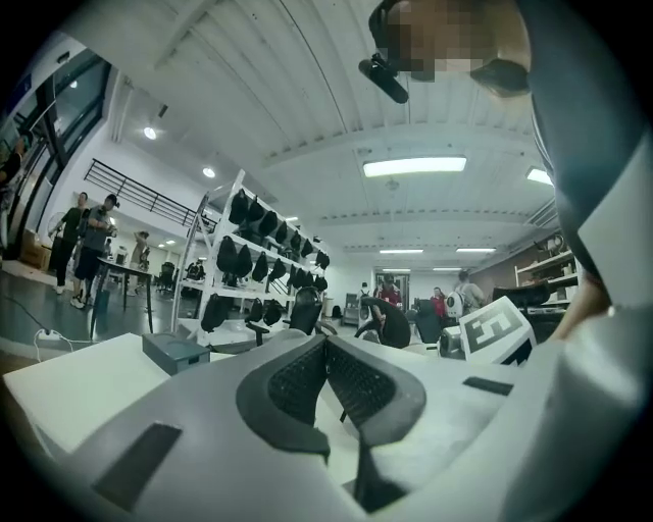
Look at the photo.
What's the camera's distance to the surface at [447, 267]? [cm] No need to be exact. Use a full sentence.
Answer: The depth of the surface at [447, 267] is 523 centimetres.
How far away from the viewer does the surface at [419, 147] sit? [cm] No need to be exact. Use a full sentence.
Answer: The z-distance from the camera to the surface at [419, 147] is 156 centimetres.
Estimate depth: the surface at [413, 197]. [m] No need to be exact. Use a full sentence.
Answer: Seen from the camera, the surface at [413, 197] lies at a depth of 2.60 metres.
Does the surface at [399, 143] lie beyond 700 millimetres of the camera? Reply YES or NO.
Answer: YES.
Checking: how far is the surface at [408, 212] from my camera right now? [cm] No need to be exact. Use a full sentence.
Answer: The surface at [408, 212] is at a depth of 313 centimetres.
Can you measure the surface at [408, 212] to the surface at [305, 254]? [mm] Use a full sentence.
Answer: The distance from the surface at [408, 212] to the surface at [305, 254] is 2536 millimetres.
